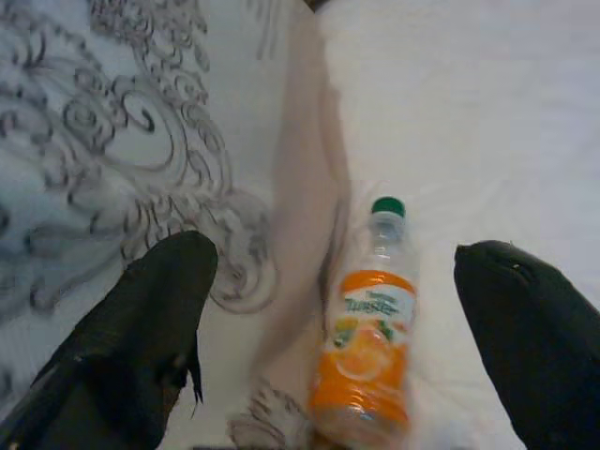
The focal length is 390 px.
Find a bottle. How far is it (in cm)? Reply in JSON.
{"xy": [357, 400], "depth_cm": 21.0}
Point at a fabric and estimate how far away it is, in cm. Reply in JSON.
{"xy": [159, 117], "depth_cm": 19.3}
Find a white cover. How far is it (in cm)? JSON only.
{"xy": [470, 96], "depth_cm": 43.0}
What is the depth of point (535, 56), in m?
0.439
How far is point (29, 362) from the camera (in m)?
0.100
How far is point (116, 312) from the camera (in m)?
0.063
